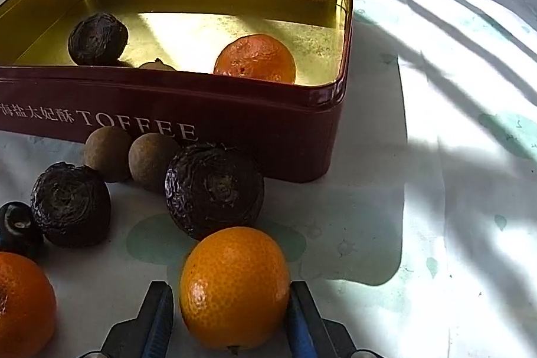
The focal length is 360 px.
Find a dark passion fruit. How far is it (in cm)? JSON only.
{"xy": [214, 189], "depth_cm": 12.9}
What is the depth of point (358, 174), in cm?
15.5
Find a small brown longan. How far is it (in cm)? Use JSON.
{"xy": [151, 154], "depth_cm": 14.1}
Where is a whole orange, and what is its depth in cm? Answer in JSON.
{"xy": [233, 282], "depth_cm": 9.9}
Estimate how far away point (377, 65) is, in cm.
19.9
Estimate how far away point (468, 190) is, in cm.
14.5
